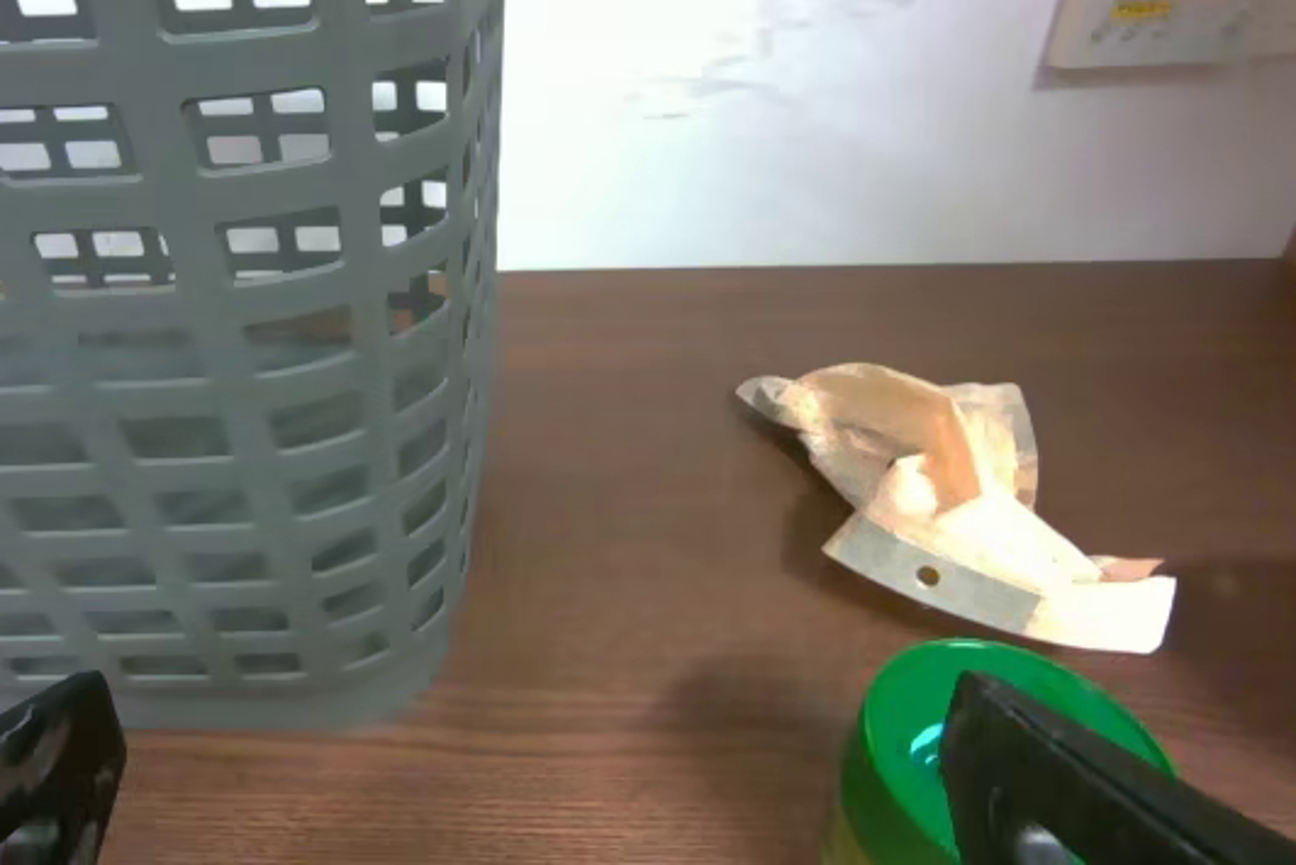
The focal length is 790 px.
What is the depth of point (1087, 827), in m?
0.065
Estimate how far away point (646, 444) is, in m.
0.417
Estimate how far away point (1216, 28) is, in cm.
49.4
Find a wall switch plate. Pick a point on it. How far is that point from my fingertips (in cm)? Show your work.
Where the fingertips would meet: pixel (536, 714), depth ≈ 9.5 cm
Wall switch plate: pixel (1121, 25), depth ≈ 49.4 cm
Ahead = object depth - fingertip depth = 49.4 - 9.5 = 39.9 cm
Right of the fingertips ≈ 36.9 cm
Down from the fingertips ≈ -28.6 cm
Distance = √(ahead² + right² + down²) = √(39.9² + 36.9² + (-28.6)²) = 61.4 cm
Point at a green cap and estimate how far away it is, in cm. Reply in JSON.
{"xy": [890, 793], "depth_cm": 16.8}
